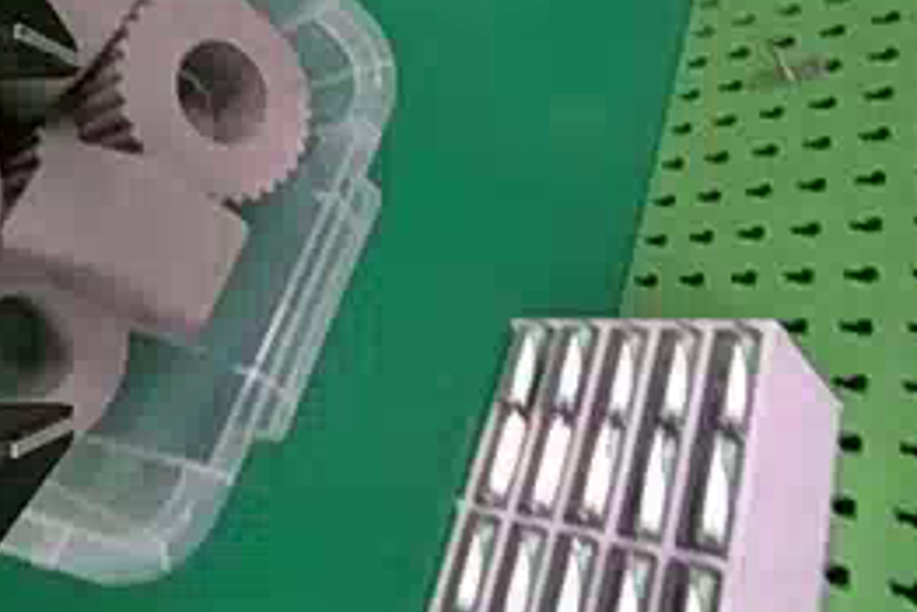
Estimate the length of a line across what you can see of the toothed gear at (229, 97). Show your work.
True size ~ 10.1 cm
Edges: (124, 43), (307, 138)
Size in the image = sqrt((307 - 124)**2 + (138 - 43)**2) = 206 px
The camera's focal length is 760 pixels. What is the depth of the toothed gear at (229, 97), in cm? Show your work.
Depth = focal length * true size / size in the image = 760 * 10.1 / 206 = 37.3 cm
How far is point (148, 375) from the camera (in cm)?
37.1
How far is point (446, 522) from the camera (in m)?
0.595
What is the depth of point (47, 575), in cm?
38.9
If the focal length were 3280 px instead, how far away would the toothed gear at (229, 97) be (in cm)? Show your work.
Depth = focal length * true size / size in the image = 3280 * 10.1 / 206 = 160.8 cm
